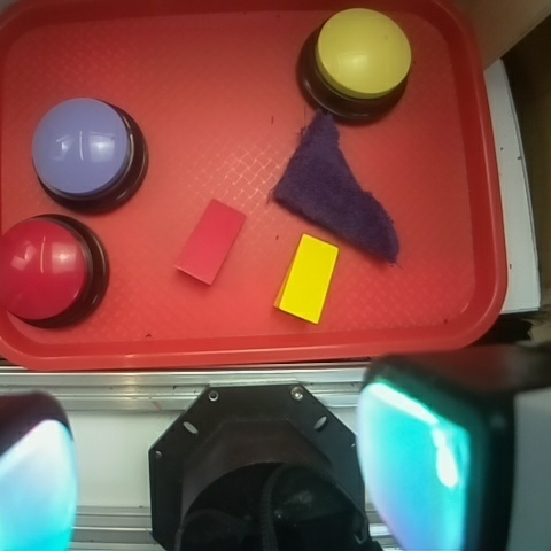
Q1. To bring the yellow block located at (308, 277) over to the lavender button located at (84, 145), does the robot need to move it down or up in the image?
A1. up

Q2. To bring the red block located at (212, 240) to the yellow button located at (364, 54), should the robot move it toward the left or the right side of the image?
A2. right

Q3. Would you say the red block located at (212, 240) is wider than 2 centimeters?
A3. yes

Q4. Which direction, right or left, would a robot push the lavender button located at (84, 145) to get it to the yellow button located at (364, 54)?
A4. right

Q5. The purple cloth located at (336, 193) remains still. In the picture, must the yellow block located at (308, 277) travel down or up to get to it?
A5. up

